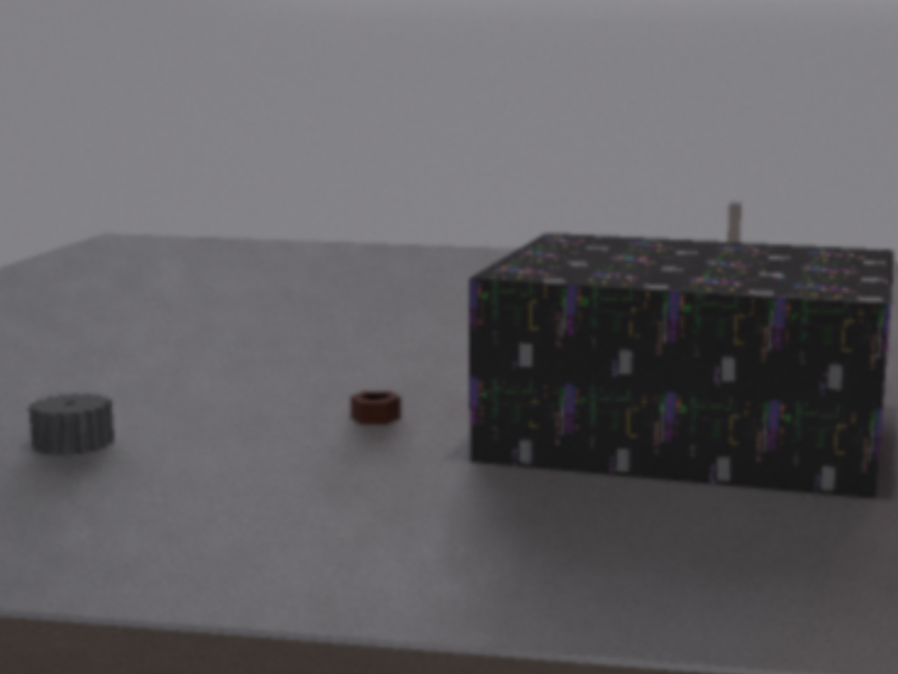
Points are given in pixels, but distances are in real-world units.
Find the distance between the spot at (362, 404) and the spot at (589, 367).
15.7 centimetres
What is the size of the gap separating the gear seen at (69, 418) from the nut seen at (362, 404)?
13.1 centimetres
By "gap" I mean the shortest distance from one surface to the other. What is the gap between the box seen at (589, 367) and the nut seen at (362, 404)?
6.2 centimetres
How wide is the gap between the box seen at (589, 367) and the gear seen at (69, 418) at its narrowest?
19.7 centimetres
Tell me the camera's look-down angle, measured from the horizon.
13°
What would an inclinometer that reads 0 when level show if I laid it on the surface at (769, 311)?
90°
